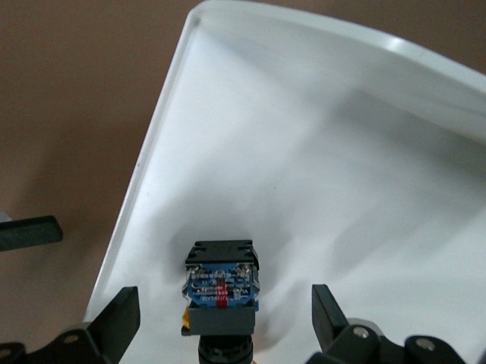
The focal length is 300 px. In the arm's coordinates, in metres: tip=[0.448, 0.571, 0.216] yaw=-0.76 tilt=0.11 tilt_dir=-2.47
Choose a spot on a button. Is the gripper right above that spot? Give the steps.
Button: pixel (221, 292)
Going straight down, the gripper lands at: (225, 289)
Gap right in the image ≈ 0.000 m
Gap up in the image ≈ 0.015 m
Image right, in the arm's axes = (cos(yaw), sin(yaw)) = (cos(-0.76), sin(-0.76)) = (0.725, -0.689)
Image up, in the arm's axes = (-sin(yaw), cos(yaw)) = (0.689, 0.725)
Move = gap right * image right + gap up * image up = 0.000 * (0.725, -0.689) + 0.015 * (0.689, 0.725) = (0.010, 0.011) m
Target = tip + move = (0.448, 0.571) + (0.010, 0.011) = (0.458, 0.582) m
Distance to move = sqrt(0.010^2 + 0.011^2) = 0.015 m
Lined up (within 0.02 m)? 0.015 < 0.02, so yes
